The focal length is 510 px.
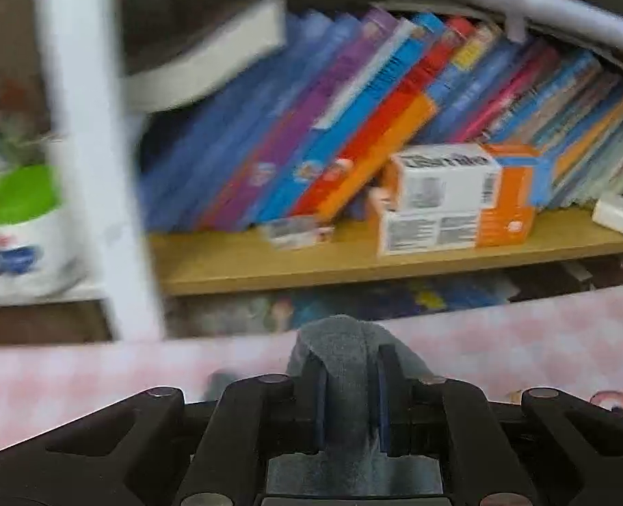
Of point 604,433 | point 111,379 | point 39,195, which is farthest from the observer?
point 39,195

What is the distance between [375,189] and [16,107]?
39.1 cm

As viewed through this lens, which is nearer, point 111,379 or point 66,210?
point 111,379

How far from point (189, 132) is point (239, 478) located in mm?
377

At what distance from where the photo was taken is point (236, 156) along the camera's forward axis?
42.2cm

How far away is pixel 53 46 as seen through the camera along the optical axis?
0.882 feet

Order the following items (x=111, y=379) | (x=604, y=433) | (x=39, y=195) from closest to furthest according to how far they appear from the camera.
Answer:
1. (x=604, y=433)
2. (x=111, y=379)
3. (x=39, y=195)

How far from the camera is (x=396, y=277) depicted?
42.7 cm

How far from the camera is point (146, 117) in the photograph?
37.0cm

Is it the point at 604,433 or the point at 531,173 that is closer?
the point at 604,433

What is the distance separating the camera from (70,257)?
0.43m

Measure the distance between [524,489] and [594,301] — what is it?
0.44 metres

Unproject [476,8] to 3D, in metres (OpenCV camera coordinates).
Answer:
(0.139, -0.210, 0.386)

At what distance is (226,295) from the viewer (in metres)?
0.47

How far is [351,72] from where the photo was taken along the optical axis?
0.40 m

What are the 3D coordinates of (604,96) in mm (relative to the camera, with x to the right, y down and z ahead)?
(293, -157, 434)

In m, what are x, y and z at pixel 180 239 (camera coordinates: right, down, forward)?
(-0.118, -0.011, 0.446)

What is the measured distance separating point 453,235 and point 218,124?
0.22 meters

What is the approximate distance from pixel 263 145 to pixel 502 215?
0.21 meters

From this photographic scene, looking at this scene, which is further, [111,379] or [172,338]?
[172,338]

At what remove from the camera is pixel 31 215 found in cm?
39.5

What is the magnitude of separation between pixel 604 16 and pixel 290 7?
247mm

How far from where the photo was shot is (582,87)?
16.65 inches
